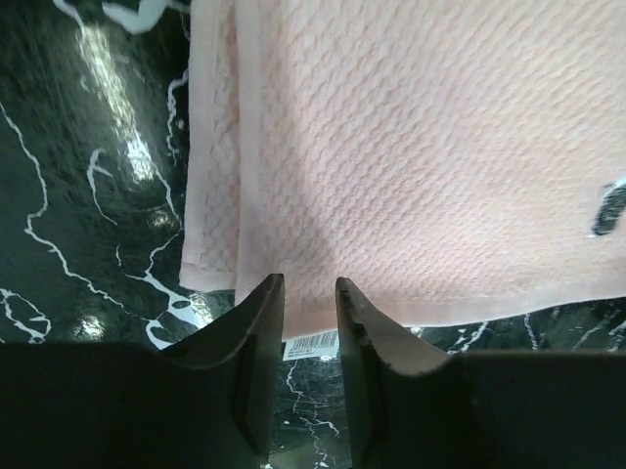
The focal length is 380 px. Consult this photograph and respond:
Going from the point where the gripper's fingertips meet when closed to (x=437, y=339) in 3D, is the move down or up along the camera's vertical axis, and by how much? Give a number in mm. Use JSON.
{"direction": "down", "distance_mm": 41}

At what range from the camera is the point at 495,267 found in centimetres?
18.6

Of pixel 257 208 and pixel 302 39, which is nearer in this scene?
pixel 302 39

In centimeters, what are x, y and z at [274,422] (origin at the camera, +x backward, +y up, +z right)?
(-23.2, -11.3, -2.5)

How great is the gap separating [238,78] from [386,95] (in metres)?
0.05

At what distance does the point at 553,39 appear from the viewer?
0.425 ft

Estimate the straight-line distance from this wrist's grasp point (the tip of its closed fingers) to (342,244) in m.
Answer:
0.02

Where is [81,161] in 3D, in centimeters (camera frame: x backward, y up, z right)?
(-11.7, 2.4, -7.2)

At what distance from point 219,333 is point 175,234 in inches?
2.61

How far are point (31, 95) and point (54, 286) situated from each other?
7.0 centimetres

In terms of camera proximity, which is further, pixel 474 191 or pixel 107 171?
pixel 474 191

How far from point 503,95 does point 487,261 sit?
7.9 cm

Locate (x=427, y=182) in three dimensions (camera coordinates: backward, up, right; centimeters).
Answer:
(-15.0, 2.2, 4.5)

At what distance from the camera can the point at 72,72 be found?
0.10 m

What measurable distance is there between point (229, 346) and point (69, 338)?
115 mm

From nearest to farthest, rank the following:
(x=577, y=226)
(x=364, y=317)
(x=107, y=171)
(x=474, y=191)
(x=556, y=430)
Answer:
(x=556, y=430)
(x=364, y=317)
(x=107, y=171)
(x=474, y=191)
(x=577, y=226)

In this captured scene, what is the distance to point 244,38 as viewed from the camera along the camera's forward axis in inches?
4.27

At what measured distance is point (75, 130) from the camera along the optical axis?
0.11 meters

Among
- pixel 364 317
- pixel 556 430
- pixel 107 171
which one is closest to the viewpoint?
pixel 556 430

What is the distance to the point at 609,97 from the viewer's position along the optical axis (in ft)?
0.48

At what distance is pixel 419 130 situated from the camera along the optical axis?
0.450 feet

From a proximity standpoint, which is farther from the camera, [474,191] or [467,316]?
[467,316]

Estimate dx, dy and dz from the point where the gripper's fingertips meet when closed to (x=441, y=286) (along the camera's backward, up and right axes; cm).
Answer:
(-3.6, -0.4, 6.4)

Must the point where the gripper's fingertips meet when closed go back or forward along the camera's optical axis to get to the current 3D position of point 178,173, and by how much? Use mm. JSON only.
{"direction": "back", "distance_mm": 22}

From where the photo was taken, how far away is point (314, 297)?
0.555 ft

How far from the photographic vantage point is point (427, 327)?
215 millimetres
